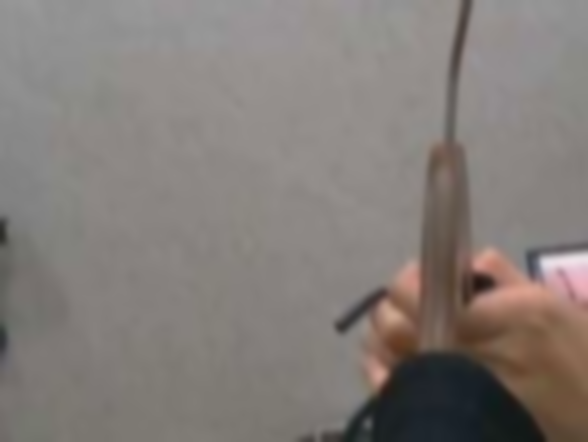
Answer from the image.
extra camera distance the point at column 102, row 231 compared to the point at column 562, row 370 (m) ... 1.07
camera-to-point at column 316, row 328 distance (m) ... 1.44
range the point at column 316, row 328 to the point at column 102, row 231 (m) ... 0.37
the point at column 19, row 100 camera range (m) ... 1.46
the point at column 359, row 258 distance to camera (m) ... 1.43
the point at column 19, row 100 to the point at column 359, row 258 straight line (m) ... 0.58
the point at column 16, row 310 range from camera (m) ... 1.47
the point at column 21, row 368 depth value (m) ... 1.47
